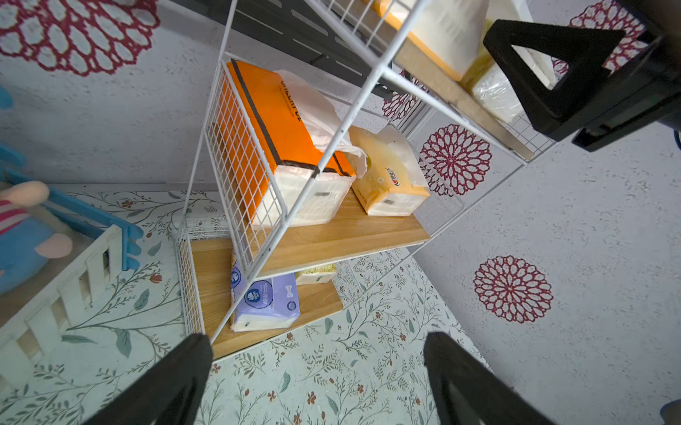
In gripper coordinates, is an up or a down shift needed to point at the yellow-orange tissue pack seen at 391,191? down
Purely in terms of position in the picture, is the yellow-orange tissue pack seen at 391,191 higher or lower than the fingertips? higher
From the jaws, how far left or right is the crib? 27.8 cm left
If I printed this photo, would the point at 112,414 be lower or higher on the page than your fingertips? lower
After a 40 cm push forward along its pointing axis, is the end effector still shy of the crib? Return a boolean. false
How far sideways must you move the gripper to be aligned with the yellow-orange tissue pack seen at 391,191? 8.4 cm right
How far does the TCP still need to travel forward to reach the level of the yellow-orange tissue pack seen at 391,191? 21.3 cm
